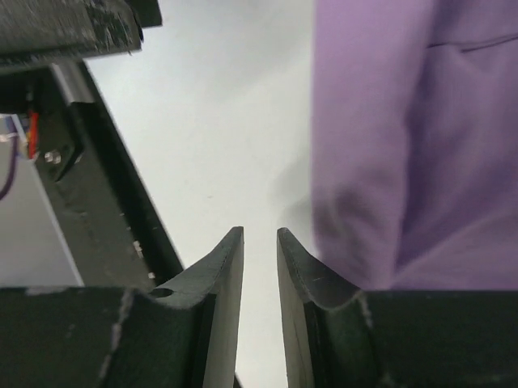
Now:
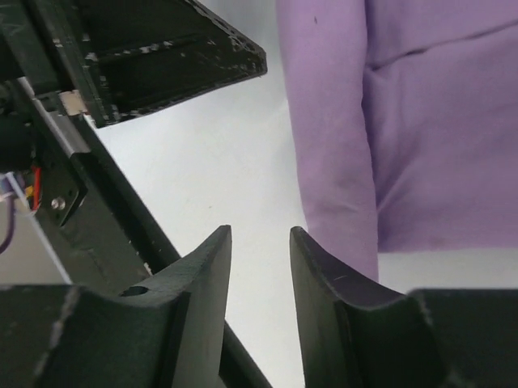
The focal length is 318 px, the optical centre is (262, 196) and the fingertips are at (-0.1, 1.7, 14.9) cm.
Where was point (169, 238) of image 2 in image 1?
[162, 220]
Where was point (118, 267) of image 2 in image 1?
[109, 238]
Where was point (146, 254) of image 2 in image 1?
[139, 231]
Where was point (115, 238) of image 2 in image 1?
[108, 206]
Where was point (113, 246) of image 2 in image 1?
[105, 215]
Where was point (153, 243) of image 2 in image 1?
[148, 219]
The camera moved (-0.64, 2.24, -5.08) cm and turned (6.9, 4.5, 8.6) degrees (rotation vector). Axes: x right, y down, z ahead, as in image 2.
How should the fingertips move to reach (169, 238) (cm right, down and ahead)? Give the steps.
Match in image 1: (162, 220)
Lens distortion: small
Corrected for the turn = (162, 220) rotated by (-6.9, -4.5, -8.6) degrees = (140, 278)
Disparity in y = 278 − 238 = 40 px
Pixels from centre = 278 − 196 = 82 px
Depth = (focal length × move down − pixels from centre × move ahead) / disparity = (318 × 2.24 − 82 × (-5.08)) / 40 = (712.32 − (-416.56)) / 40 = 1128.88 / 40 = 28.2 cm
Right of the camera = (x − centre x) × depth / focal length = (169 − 262) × 28.2 / 318 = -8.2 cm
Down from the camera = (y − centre y) × depth / focal length = (238 − 196) × 28.2 / 318 = 3.7 cm
From the fingertips = (right, down, depth) − fingertips = (-8.2, 3.7, 28.2) − (-0.1, 1.7, 14.9) = (-8.1, 2.0, 13.3) cm
Would the fingertips close on that exact spot? no
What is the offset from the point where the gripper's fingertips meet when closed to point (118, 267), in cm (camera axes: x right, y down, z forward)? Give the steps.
Match in image 1: (109, 238)
Lens distortion: small
Corrected for the turn = (109, 238) rotated by (-6.9, -4.5, -8.6) degrees = (84, 307)
Disparity in y = 307 − 267 = 40 px
Pixels from centre = 307 − 196 = 111 px
Depth = (focal length × move down − pixels from centre × move ahead) / disparity = (318 × 2.24 − 111 × (-5.08)) / 40 = (712.32 − (-563.88)) / 40 = 1276.2 / 40 = 31.9 cm
Right of the camera ≈ -14.7 cm
Down from the camera ≈ 7.2 cm
From the fingertips = (right, down, depth) − fingertips = (-14.7, 7.2, 31.9) − (-0.1, 1.7, 14.9) = (-14.6, 5.5, 17.0) cm
Would the fingertips close on that exact spot? no
